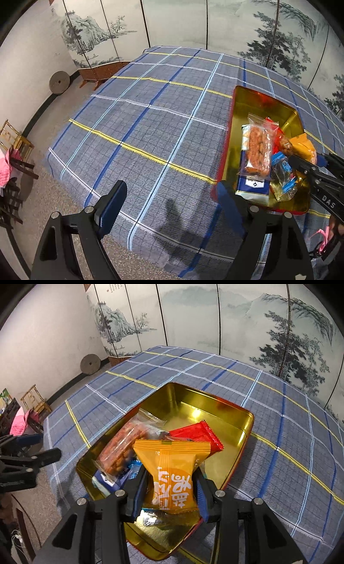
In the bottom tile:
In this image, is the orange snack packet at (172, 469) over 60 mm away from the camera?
yes
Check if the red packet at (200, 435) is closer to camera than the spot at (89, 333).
yes
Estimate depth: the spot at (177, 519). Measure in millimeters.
Estimated at 115 mm.
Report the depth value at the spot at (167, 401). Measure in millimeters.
Roughly 275 mm.
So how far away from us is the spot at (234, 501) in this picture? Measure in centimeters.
Estimated at 6.5 cm.
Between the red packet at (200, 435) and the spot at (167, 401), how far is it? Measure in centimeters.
Straight line: 11.4 cm.
